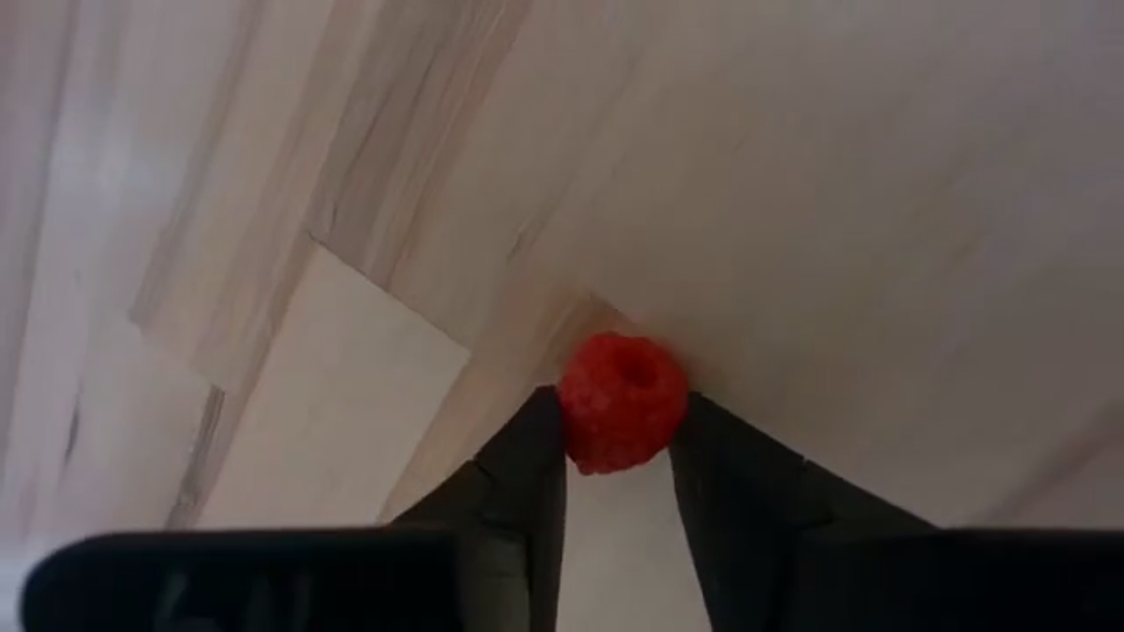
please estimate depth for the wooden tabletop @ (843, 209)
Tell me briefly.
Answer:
Roughly 89 mm.
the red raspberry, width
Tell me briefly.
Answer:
Looks like 21 mm.
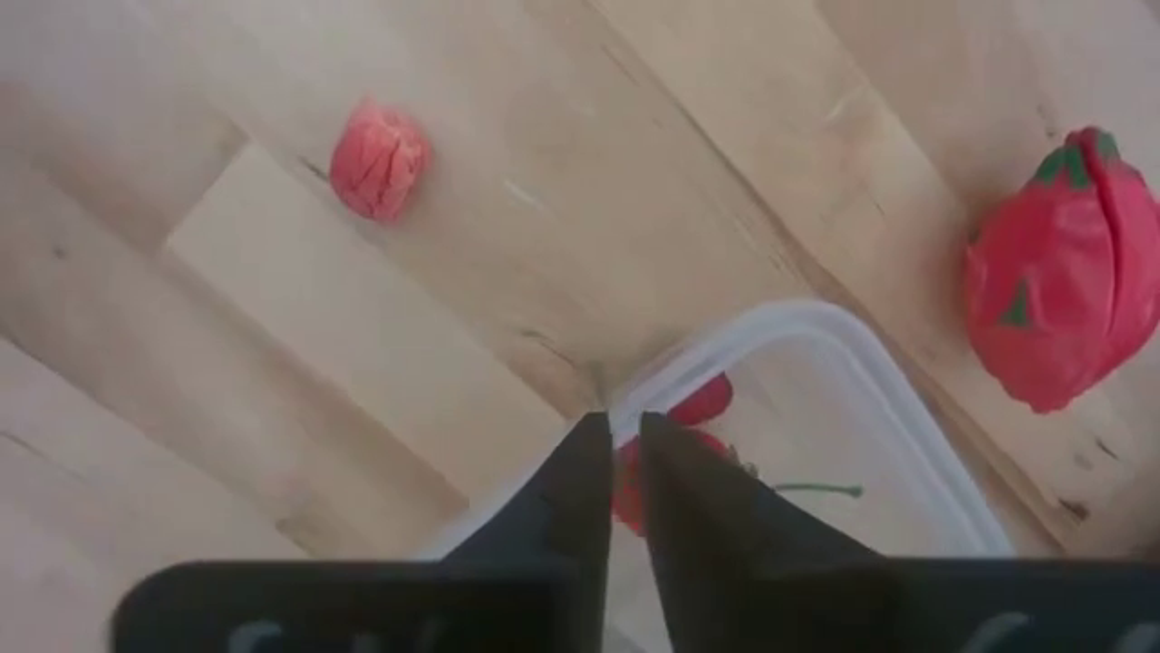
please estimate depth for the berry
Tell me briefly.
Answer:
Roughly 150 mm.
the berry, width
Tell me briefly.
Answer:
Looks like 22 mm.
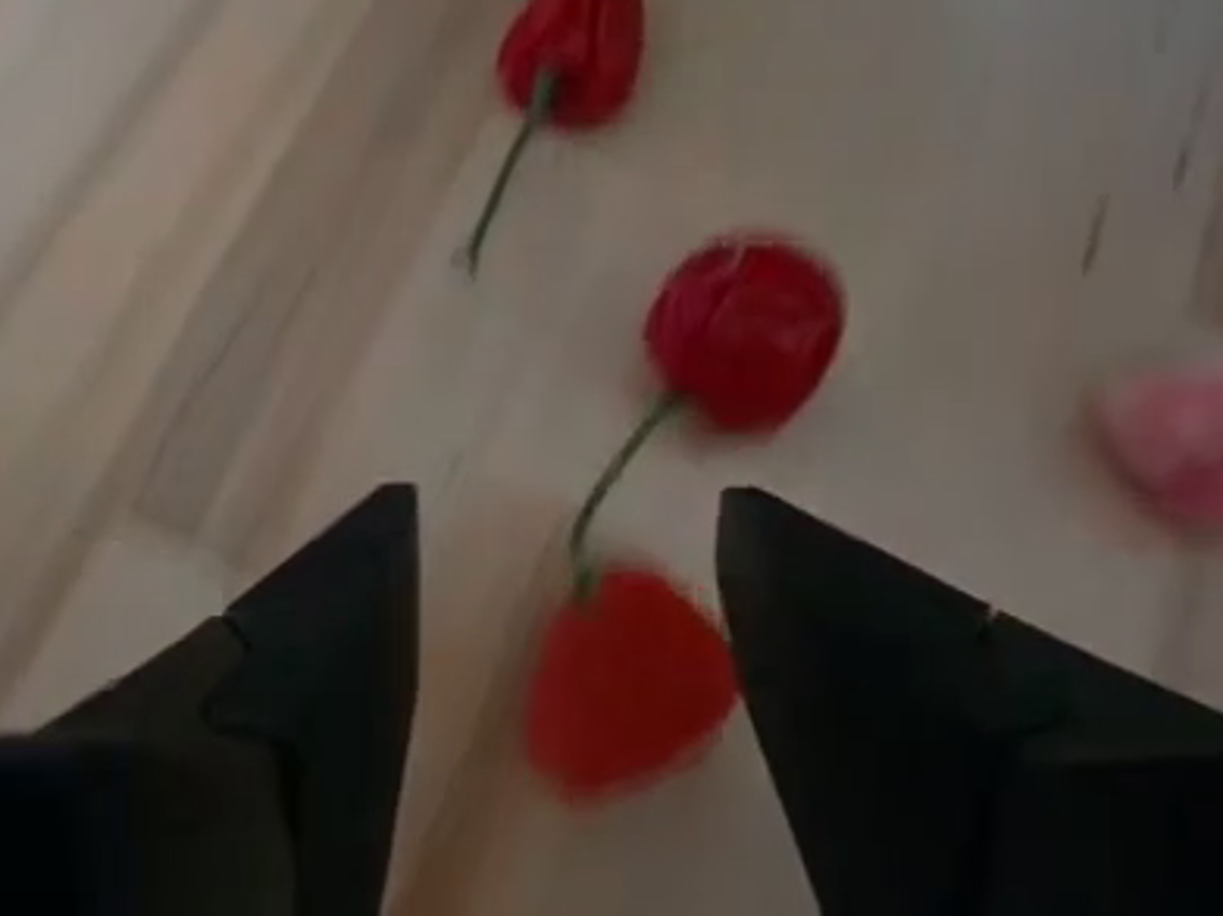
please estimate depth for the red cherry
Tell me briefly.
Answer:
Roughly 116 mm.
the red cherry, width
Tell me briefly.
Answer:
Looks like 27 mm.
